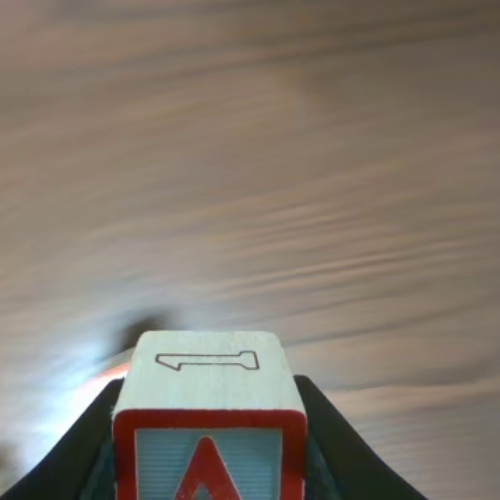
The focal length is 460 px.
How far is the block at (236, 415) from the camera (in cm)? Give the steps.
Actual size ≈ 3.0 cm
Edge pixels: (113, 415), (305, 415)
Size in the image = 305 - 113 = 192 px
Distance from the camera = focal length * actual size / size in the image = 460 * 3.0 / 192 = 7.2 cm
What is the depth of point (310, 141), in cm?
23.1
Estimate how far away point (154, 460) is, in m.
0.072
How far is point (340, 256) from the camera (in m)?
0.236
